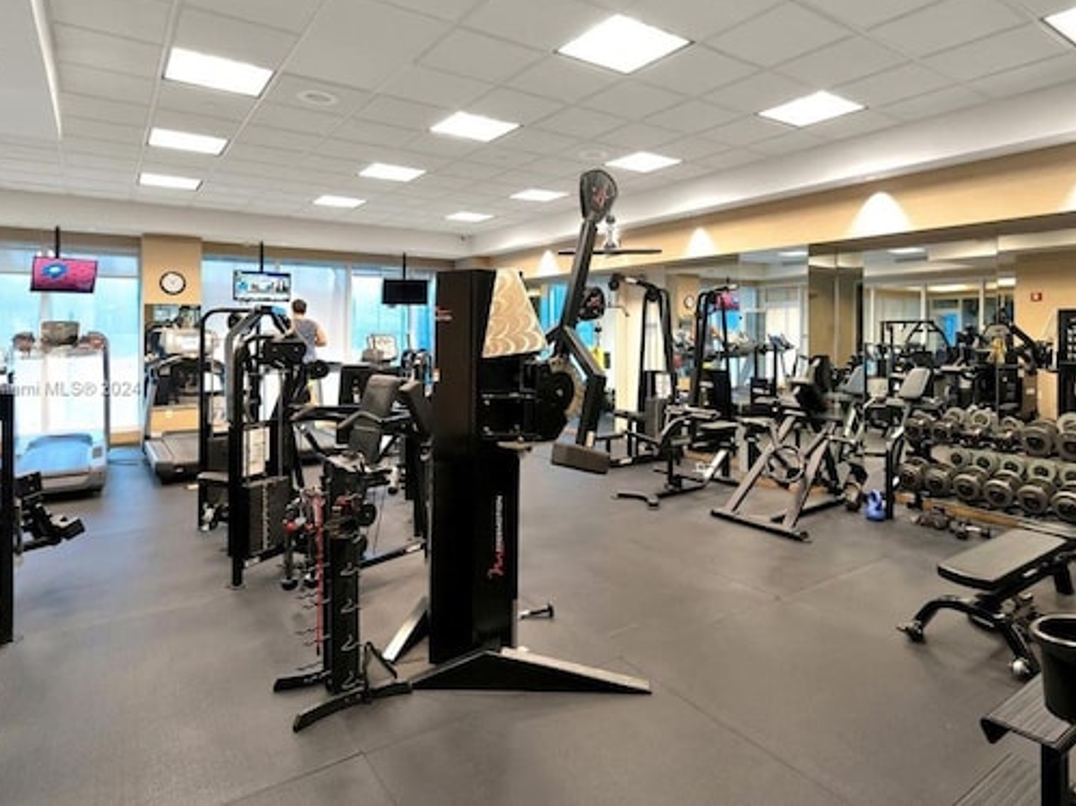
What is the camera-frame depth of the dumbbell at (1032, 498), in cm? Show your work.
Opposite edges: (1015, 494), (1053, 494)
Actual span parallel to the image plane: about 27.6 cm
Apparent span = 1053 - 1015 = 38 px
Focal length: about 670 px
Depth = focal length * actual span / apparent span = 670 * 27.6 / 38 = 486.6 cm
